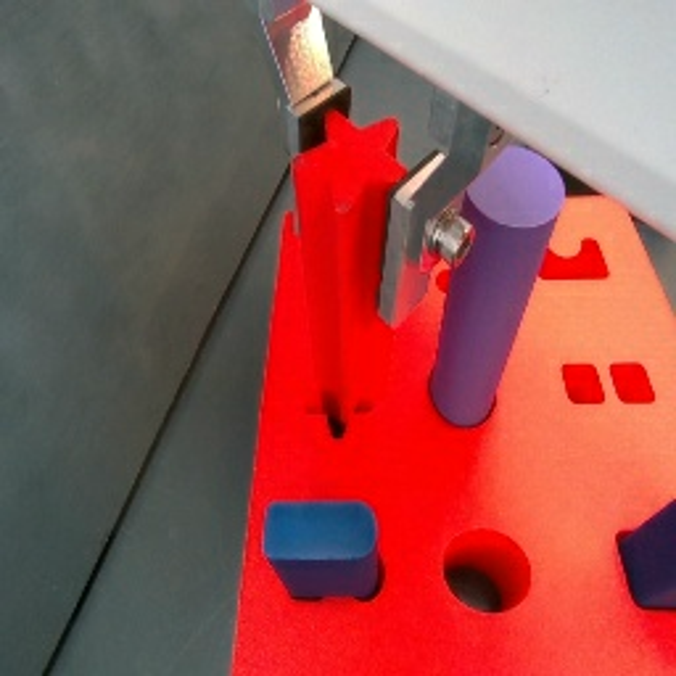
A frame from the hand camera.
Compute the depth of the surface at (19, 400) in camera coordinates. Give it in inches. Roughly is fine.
The estimated depth of the surface at (19, 400) from the camera is 9 inches.
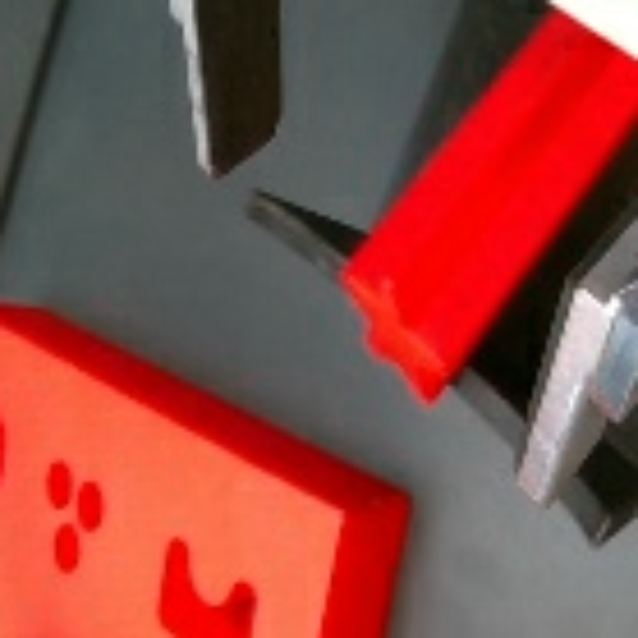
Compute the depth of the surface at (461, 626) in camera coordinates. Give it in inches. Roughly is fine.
The estimated depth of the surface at (461, 626) from the camera is 10 inches.
